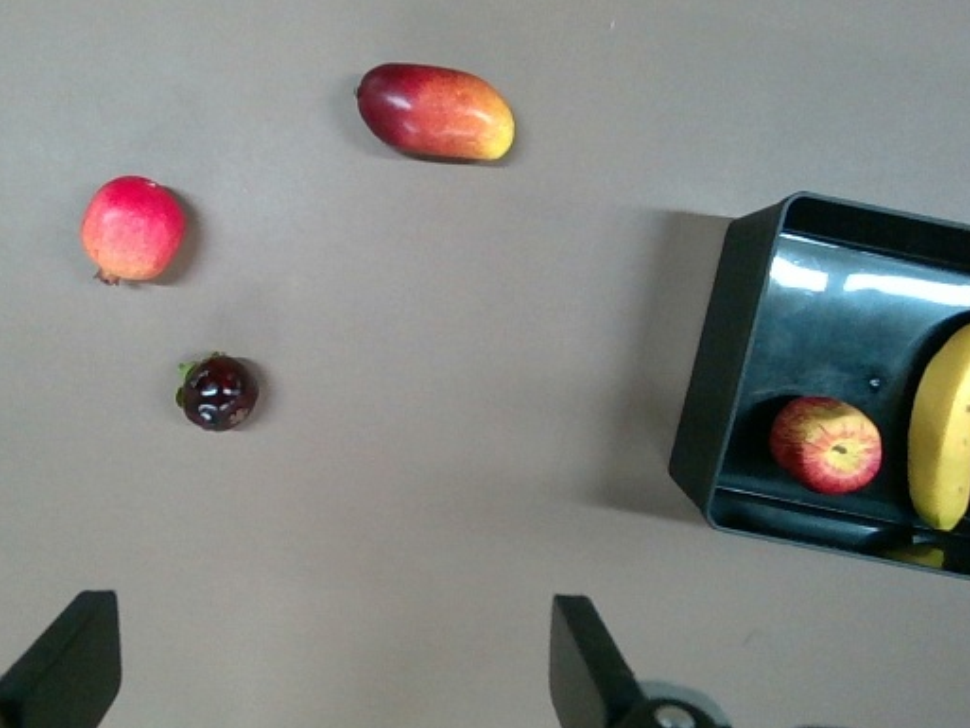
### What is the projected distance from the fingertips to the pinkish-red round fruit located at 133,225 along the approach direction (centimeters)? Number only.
38.5

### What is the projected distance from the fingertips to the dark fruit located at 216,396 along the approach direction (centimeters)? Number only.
40.8

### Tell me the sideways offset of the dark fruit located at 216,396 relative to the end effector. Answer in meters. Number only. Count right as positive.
-0.118

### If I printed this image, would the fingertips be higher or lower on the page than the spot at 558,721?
higher

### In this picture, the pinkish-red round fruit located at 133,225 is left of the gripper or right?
left

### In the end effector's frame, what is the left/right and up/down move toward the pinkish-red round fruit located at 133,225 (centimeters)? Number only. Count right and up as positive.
(-17.2, 12.5)

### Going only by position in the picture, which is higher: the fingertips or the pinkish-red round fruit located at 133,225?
the pinkish-red round fruit located at 133,225

